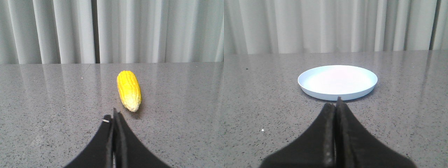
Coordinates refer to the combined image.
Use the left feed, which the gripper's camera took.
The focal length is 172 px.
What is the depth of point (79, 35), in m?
0.742
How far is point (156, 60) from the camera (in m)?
0.723
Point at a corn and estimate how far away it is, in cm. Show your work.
Pixel: (129, 89)
Endpoints: (119, 94), (140, 88)
Span in pixels = √((140 - 119)² + (94 - 88)²) = 22 px
True span ≈ 4.9 cm
Distance = focal length · true span / span in pixels = 172 · 4.9 / 22 = 38.3 cm
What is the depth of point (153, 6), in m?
0.663
